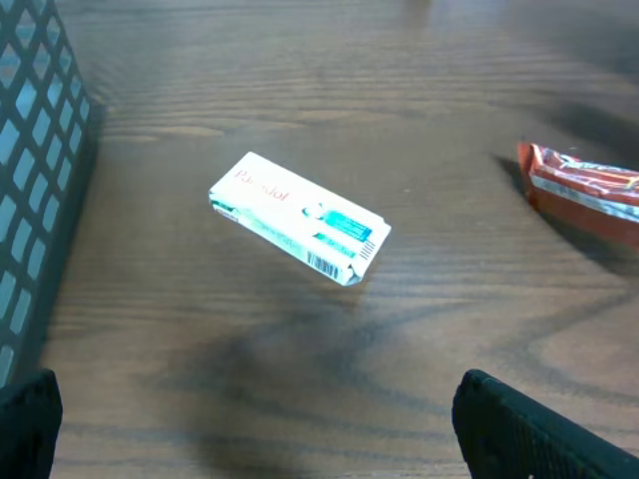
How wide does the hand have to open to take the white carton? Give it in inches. approximately 2.1 inches
